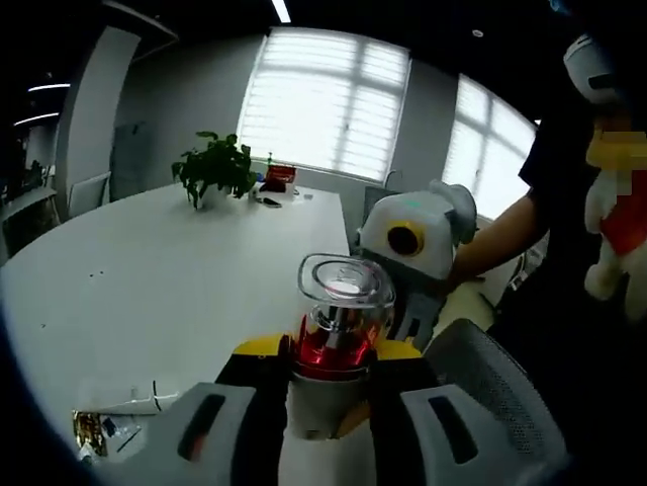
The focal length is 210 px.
**Is the distance from the camera to the potted plant near x=214, y=172 smaller than the distance from the camera to the spot at pixel x=179, y=288?
[A] Yes
[B] No**
[B]

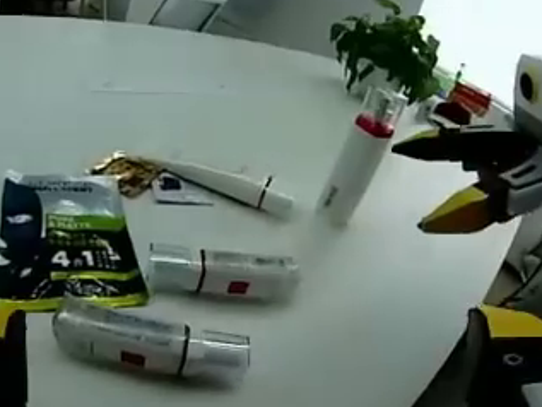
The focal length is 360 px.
**Is the distance from the camera to the spot at pixel x=17, y=306 smaller than the distance from the camera to the dark sachet near x=58, y=238?
[A] Yes
[B] No**
[A]

